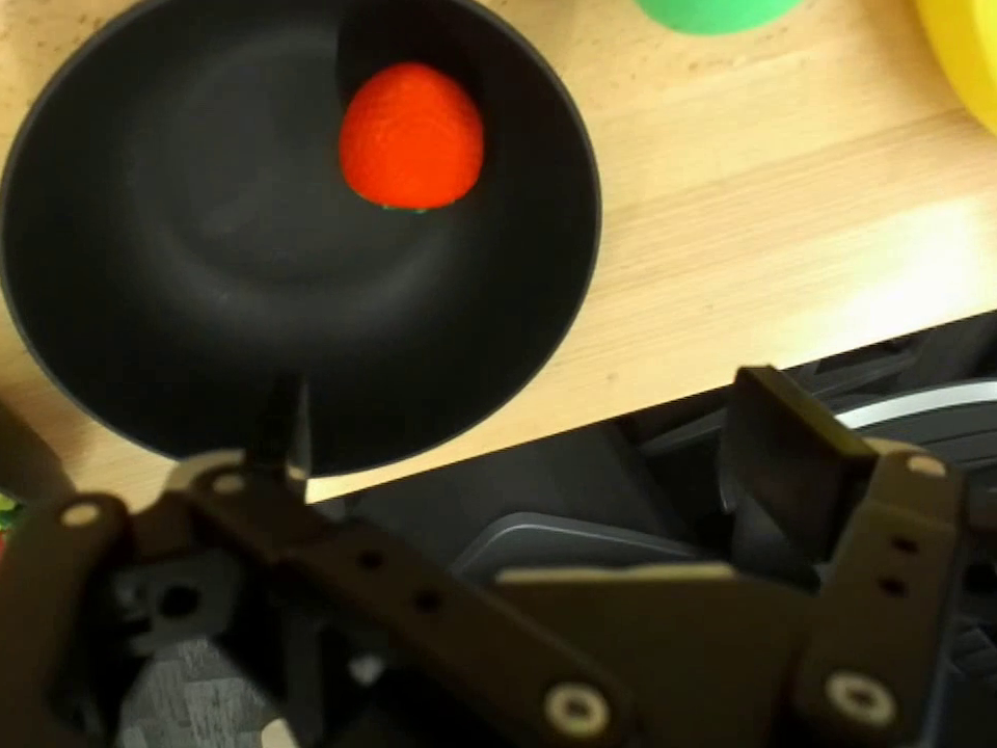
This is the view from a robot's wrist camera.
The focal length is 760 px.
- gripper aperture needed for the large orange-red fruit at (411,131)? A rough figure will do.
- 4 cm
- Identify the one closer to the camera: the black bowl at (209,273) or the large orange-red fruit at (411,131).
- the large orange-red fruit
